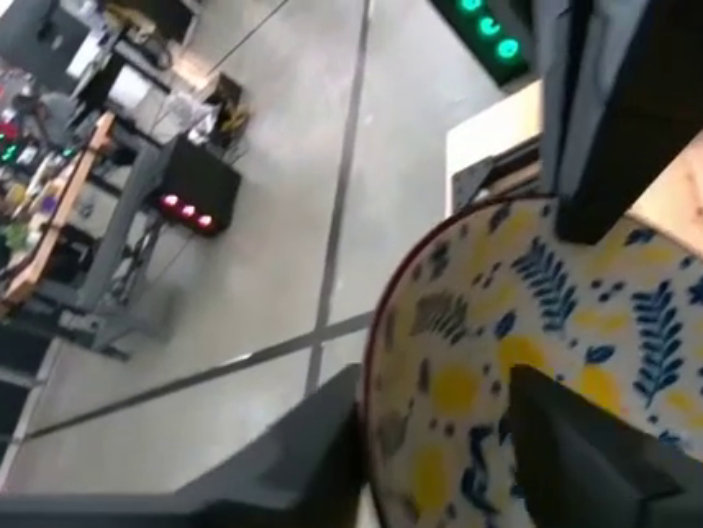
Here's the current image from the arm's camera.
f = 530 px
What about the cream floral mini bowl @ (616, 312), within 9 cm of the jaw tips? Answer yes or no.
Yes
